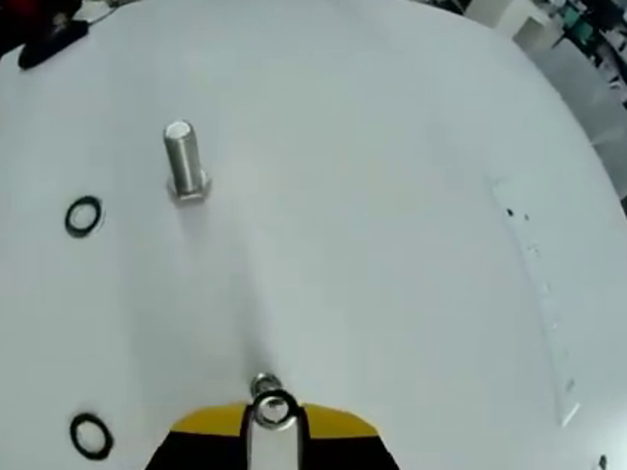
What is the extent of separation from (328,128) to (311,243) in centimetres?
11.7

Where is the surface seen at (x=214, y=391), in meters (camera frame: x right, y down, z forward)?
(-0.060, 0.098, 0.171)

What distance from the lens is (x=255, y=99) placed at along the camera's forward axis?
274mm

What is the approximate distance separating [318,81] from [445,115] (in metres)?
0.158

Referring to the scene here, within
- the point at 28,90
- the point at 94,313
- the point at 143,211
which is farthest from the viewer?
the point at 28,90

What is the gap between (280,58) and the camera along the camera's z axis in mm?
311

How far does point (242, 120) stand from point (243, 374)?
20.8 cm

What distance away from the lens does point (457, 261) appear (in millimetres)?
257

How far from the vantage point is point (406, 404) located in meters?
0.198

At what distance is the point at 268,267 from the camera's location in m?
0.213

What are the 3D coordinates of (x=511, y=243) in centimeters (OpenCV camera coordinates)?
(21.4, 0.3, 28.8)

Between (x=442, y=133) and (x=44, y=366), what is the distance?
0.429 m

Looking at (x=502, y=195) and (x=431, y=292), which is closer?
(x=431, y=292)

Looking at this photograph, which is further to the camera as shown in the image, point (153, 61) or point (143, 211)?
point (153, 61)

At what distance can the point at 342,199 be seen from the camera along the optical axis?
25.0cm

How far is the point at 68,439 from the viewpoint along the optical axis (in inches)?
5.00

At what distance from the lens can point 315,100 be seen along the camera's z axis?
0.954 ft

